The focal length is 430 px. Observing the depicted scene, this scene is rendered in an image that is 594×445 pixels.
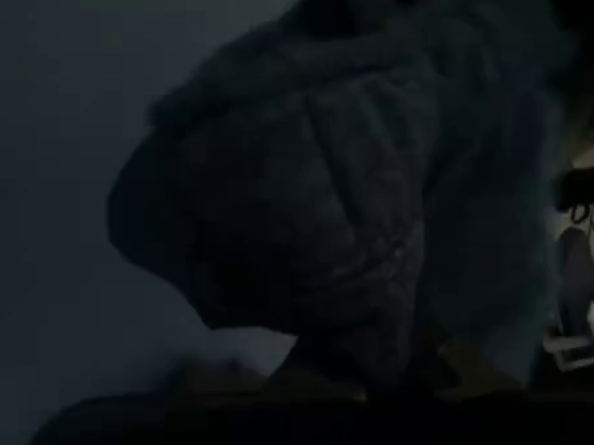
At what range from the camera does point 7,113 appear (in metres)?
0.208

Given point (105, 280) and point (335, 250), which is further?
point (105, 280)

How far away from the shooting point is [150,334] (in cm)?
24.6

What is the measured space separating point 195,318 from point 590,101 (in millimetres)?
231

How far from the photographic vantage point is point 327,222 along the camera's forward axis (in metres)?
0.086

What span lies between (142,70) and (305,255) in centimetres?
20.9

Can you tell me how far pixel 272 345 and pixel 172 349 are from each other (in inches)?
2.95

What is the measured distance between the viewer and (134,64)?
248mm

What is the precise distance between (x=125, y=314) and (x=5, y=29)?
148 mm

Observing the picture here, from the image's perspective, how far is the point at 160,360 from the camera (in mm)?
249

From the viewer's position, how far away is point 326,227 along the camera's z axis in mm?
86

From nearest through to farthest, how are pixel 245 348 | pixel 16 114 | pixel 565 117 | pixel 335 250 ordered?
pixel 335 250 < pixel 565 117 < pixel 16 114 < pixel 245 348

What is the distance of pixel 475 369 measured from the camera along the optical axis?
6.1 centimetres

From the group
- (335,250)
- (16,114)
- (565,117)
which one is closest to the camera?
(335,250)

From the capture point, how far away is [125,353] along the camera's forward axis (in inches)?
9.33

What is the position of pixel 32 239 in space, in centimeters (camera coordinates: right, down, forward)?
(-12.5, 0.8, 21.2)

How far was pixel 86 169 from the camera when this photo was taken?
22.9cm

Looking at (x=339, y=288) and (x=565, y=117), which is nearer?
(x=339, y=288)

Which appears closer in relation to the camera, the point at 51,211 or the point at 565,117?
the point at 565,117

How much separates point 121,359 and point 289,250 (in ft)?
0.618

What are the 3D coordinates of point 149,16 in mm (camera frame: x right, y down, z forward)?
(-85, -119, 254)

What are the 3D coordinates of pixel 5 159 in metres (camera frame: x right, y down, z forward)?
(-0.133, -0.029, 0.206)

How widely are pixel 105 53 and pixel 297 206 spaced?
20.2 cm
